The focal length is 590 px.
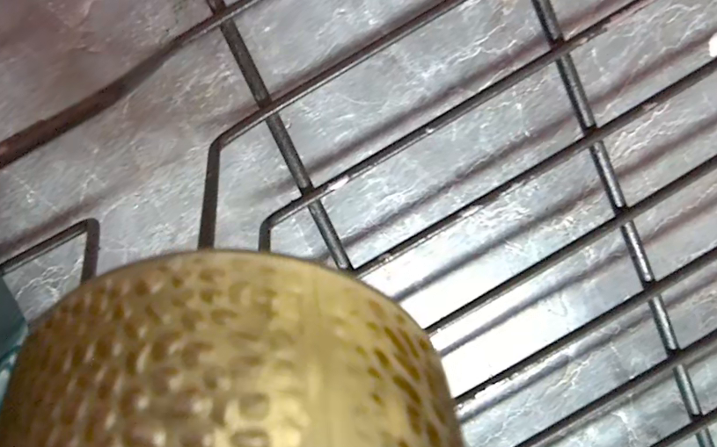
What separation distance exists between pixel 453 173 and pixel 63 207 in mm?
122

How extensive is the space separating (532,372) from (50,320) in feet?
0.617

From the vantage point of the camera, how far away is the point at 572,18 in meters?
0.196

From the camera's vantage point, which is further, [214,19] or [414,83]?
[414,83]

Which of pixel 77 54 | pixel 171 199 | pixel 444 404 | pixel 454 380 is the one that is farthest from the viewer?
pixel 454 380

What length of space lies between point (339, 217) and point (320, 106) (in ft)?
0.112

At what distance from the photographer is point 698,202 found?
0.757ft

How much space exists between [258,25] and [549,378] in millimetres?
156

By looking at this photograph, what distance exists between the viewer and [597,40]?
201 mm

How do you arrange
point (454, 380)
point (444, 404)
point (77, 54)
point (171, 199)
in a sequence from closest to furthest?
point (444, 404) → point (77, 54) → point (171, 199) → point (454, 380)

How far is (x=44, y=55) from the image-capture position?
150 mm

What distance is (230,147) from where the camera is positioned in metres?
0.175

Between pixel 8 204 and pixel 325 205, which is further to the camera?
pixel 325 205

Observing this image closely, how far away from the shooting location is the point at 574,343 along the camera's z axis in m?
0.235

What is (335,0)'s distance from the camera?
0.562 feet

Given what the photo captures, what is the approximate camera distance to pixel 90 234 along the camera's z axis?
169mm

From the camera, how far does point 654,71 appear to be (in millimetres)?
210

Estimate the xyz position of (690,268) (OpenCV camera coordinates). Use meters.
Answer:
(0.102, 0.011, 0.221)

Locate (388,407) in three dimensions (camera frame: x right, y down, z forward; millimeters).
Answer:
(3, 21, 79)

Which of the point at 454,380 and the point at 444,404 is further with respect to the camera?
the point at 454,380

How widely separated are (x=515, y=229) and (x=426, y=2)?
0.254ft

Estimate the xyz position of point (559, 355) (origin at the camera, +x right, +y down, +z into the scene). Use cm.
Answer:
(6.7, 4.2, 23.5)

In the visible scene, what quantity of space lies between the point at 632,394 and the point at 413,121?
0.131 m
